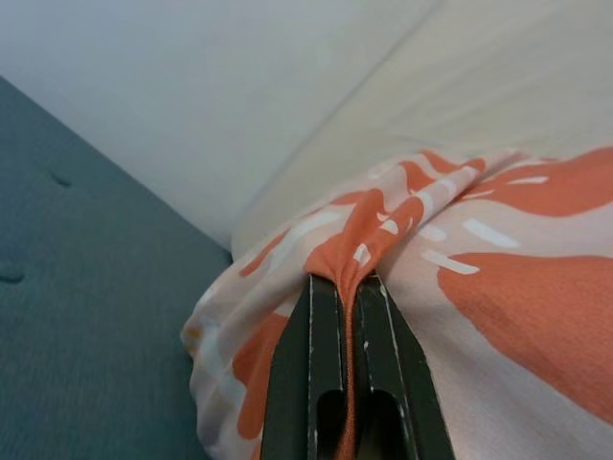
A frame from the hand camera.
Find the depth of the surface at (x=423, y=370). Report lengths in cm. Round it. 7 centimeters
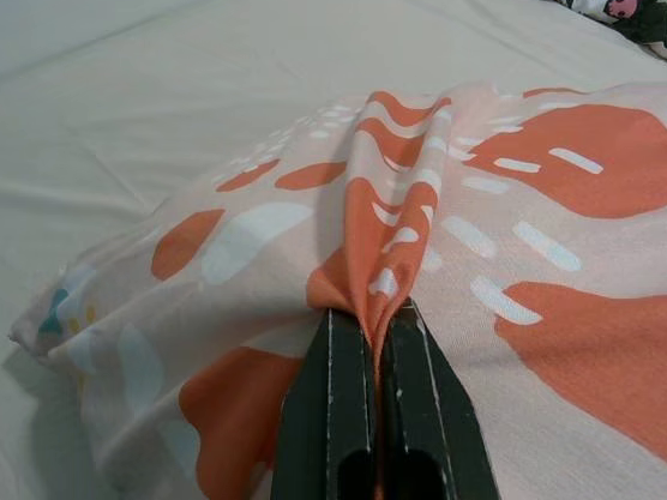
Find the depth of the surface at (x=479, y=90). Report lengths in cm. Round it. 22 centimeters
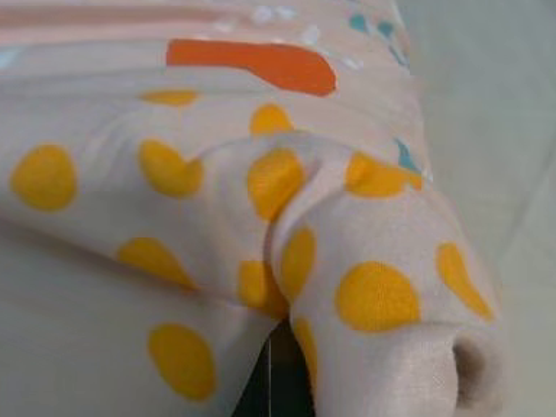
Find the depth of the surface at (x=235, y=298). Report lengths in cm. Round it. 10 centimeters
